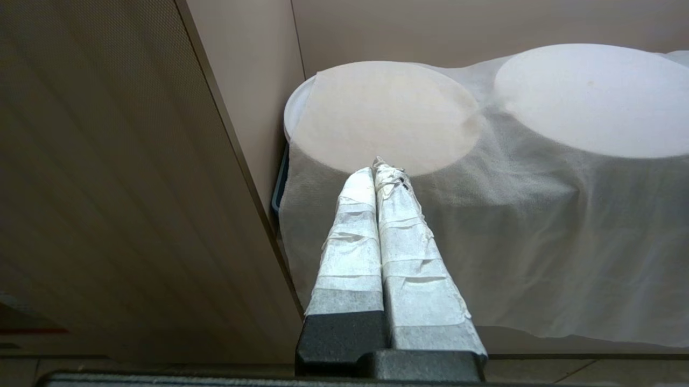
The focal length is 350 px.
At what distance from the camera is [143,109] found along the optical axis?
26.4 centimetres

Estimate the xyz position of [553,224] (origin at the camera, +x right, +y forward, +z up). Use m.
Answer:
(0.224, 0.372, -0.030)

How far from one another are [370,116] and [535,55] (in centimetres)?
26.2

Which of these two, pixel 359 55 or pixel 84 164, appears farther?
pixel 359 55

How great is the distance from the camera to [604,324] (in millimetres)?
489

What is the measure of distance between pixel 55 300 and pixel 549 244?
0.67m

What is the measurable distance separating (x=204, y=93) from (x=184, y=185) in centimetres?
10.7

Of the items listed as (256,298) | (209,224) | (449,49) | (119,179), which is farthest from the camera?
(449,49)

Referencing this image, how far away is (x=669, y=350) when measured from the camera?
61.3 centimetres

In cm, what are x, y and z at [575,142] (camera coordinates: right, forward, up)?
(24.3, 36.3, 5.8)

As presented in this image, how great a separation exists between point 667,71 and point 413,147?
1.128ft

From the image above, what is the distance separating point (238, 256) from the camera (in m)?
0.41

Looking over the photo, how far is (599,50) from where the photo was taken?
0.47 m

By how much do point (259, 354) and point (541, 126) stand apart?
58.7cm

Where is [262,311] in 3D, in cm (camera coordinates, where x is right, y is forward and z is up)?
(-12.1, 50.7, -16.8)

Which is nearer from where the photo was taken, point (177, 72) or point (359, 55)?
point (177, 72)

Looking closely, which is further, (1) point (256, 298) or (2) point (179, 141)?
(1) point (256, 298)

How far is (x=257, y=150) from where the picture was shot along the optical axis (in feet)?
1.11

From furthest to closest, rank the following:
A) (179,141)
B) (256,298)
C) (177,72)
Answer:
(256,298)
(179,141)
(177,72)

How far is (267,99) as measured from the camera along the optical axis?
383 millimetres

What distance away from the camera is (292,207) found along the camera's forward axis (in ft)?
1.22

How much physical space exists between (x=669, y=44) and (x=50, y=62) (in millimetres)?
810

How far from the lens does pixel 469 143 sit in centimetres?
38.2
